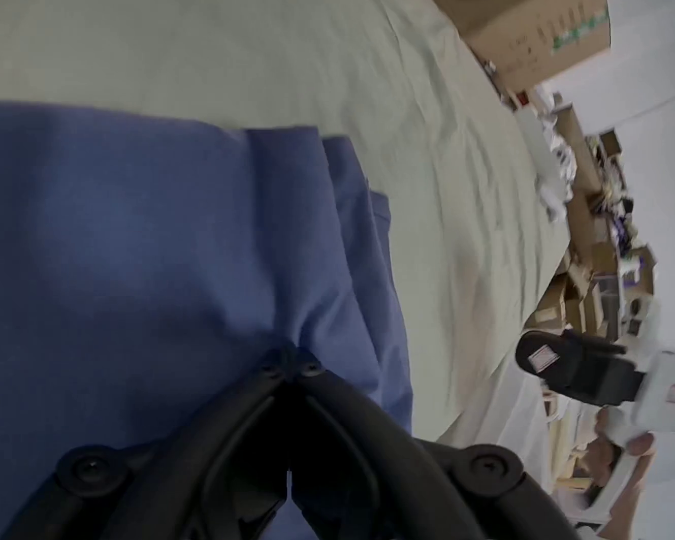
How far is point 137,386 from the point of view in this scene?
87mm

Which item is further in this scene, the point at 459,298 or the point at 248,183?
the point at 459,298

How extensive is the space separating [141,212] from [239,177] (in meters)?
0.05

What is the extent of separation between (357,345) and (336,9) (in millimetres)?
298

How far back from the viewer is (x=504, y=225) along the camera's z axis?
1.113ft

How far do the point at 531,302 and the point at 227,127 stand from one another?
1.510 ft

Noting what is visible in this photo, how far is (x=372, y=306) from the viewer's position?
0.16m

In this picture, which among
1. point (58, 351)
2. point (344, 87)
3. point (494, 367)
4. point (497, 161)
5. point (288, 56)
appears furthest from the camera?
point (497, 161)

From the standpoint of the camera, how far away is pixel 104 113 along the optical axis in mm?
84

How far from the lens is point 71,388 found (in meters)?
0.07

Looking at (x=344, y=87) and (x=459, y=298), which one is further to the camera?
(x=459, y=298)

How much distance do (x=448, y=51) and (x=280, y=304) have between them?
1.711ft

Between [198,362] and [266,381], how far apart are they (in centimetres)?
3.7

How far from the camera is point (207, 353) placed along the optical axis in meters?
0.11

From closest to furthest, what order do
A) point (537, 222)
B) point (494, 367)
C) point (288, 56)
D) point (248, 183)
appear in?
point (248, 183) < point (288, 56) < point (494, 367) < point (537, 222)

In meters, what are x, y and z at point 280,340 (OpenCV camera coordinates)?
(-0.024, 0.031, 0.122)

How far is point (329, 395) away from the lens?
79 millimetres

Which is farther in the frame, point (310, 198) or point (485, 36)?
point (485, 36)

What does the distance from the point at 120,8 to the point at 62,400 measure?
207 millimetres

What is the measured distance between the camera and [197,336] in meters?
0.10

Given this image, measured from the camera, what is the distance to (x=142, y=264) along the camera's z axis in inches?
3.70

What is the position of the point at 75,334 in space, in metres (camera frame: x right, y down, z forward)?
(-0.092, 0.027, 0.074)

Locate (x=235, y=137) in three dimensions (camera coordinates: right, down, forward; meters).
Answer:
(-0.048, -0.064, 0.124)
